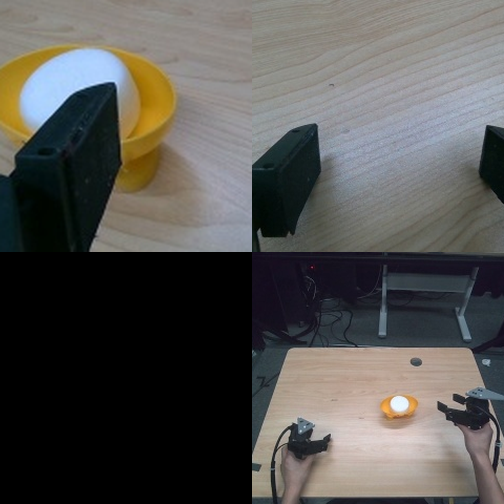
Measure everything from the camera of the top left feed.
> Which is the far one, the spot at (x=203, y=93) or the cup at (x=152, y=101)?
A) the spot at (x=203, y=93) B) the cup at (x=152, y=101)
A) the spot at (x=203, y=93)
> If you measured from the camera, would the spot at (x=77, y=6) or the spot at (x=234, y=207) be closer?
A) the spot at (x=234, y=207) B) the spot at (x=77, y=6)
A) the spot at (x=234, y=207)
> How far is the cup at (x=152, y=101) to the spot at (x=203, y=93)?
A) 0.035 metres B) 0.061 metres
B) 0.061 metres
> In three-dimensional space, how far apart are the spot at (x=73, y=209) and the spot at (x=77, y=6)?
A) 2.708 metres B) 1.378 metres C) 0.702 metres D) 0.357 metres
D) 0.357 metres
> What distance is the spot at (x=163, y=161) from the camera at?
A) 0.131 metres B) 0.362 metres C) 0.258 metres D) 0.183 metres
C) 0.258 metres
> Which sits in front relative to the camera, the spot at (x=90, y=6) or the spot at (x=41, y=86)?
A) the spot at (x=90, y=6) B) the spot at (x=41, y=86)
B) the spot at (x=41, y=86)
